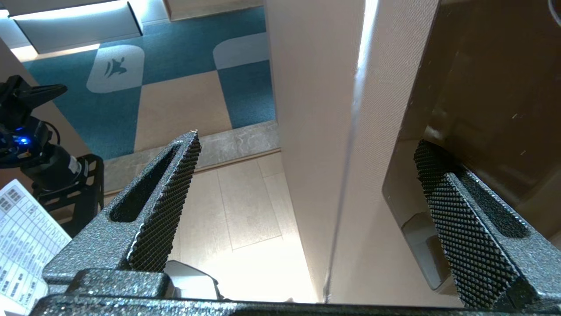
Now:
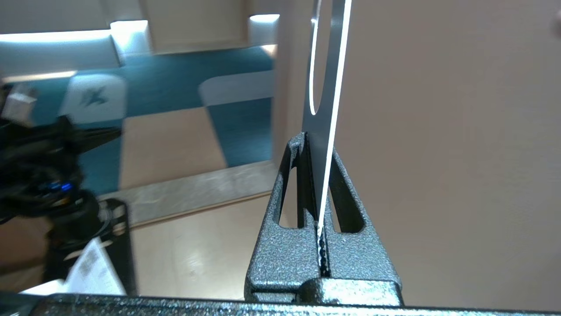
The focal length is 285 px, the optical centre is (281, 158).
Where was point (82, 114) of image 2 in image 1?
[104, 84]
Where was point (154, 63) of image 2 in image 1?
[171, 30]
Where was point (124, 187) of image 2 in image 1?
[137, 150]
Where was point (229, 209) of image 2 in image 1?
[230, 168]
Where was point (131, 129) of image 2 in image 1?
[147, 95]
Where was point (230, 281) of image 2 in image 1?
[226, 234]
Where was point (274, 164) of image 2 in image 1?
[277, 124]
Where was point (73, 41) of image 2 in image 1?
[95, 13]
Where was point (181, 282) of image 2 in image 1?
[182, 234]
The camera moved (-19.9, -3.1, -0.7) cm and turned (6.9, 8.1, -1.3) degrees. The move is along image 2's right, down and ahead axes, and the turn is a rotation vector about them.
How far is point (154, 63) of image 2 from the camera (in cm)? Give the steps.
Match in image 1: (171, 30)
Lens distortion: small
Corrected for the turn = (171, 30) rotated by (-6.9, -8.1, 1.3) degrees = (131, 60)
Shift in x = 131 − 154 = -23 px
Pixels from centre = 131 − 281 = -150 px
Depth = (focal length × move right − pixels from centre × move ahead) ÷ shift = (285 × (-19.9) − (-150) × (-0.7)) ÷ (-23) = (-5671.5 − 105) ÷ (-23) = -5776.5 ÷ (-23) = 251.2 cm
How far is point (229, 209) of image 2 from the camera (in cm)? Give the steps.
Match in image 1: (230, 168)
Lens distortion: small
Corrected for the turn = (230, 168) rotated by (-6.9, -8.1, 1.3) degrees = (186, 202)
Shift in x = 186 − 229 = -43 px
Pixels from centre = 186 − 281 = -95 px
Depth = (focal length × move right − pixels from centre × move ahead) ÷ shift = (285 × (-19.9) − (-95) × (-0.7)) ÷ (-43) = (-5671.5 − 66.5) ÷ (-43) = -5738 ÷ (-43) = 133.4 cm
